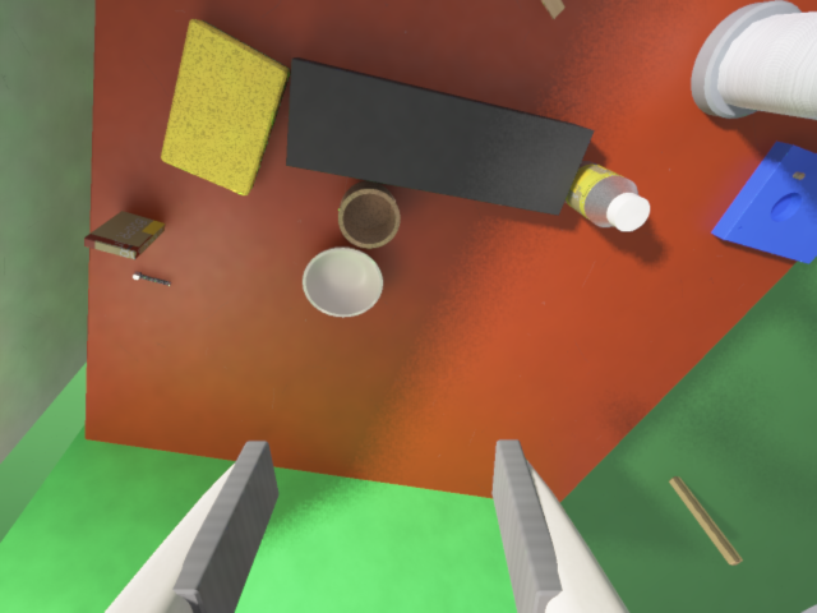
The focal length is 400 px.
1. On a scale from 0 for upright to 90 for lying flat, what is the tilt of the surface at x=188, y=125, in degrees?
Roughly 90 deg.
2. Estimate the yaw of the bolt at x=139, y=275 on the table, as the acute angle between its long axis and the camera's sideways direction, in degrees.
Roughly 22 deg.
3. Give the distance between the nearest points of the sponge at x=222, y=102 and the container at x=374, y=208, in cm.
Roughly 7.8 centimetres.
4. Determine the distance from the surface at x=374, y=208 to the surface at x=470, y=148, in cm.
Roughly 11.1 centimetres.
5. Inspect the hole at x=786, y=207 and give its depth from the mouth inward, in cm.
Roughly 1.2 centimetres.
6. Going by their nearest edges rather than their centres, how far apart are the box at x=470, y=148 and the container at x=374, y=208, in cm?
Roughly 0.7 centimetres.
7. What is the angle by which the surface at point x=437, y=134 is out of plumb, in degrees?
Roughly 90 deg.
